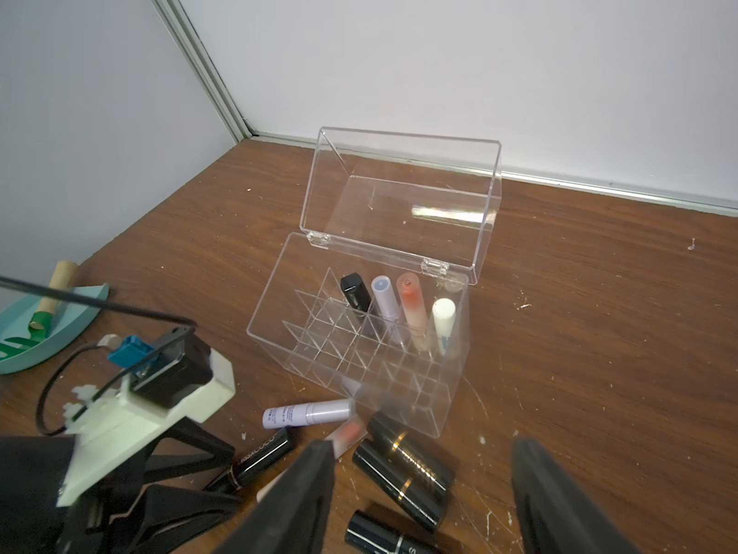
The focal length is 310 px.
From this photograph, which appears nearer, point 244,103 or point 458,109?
point 458,109

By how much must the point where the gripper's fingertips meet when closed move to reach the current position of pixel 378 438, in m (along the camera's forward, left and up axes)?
(0.166, 0.003, -0.076)

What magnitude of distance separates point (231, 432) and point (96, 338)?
271 millimetres

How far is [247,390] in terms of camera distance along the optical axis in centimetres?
34.3

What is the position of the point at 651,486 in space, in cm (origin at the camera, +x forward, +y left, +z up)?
(20.1, -20.7, -14.4)

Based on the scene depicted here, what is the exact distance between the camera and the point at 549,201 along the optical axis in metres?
0.40

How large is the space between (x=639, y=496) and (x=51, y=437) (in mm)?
386

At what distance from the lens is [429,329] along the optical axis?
280 millimetres

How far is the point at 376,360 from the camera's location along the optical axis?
320 mm

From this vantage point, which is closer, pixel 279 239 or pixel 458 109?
pixel 458 109

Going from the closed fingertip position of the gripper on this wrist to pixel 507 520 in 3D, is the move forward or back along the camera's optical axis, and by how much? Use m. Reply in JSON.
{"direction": "forward", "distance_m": 0.121}

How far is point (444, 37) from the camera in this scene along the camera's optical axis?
15.39 inches

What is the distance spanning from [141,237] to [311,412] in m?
0.49

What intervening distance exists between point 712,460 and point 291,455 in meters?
0.34

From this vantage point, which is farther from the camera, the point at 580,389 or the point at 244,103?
the point at 244,103

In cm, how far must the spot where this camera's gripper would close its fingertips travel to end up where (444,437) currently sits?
19.2

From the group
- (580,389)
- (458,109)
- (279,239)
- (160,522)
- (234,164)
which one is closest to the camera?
(160,522)

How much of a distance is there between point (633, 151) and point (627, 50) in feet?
0.36

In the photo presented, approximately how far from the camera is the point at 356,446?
27.7 centimetres

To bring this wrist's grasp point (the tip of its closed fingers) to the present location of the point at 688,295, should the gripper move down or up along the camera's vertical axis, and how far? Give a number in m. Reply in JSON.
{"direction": "up", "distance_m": 0.033}

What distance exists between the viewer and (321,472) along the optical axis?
0.09m

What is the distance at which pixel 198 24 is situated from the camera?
623 mm

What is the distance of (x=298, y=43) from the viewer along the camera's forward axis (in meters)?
0.52

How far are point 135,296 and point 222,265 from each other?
126mm

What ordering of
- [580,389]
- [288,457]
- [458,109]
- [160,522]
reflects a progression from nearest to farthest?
1. [160,522]
2. [580,389]
3. [288,457]
4. [458,109]

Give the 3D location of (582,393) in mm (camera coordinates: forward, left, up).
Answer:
(250, -188, -95)

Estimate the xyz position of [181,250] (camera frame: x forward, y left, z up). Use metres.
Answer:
(0.542, 0.298, 0.039)
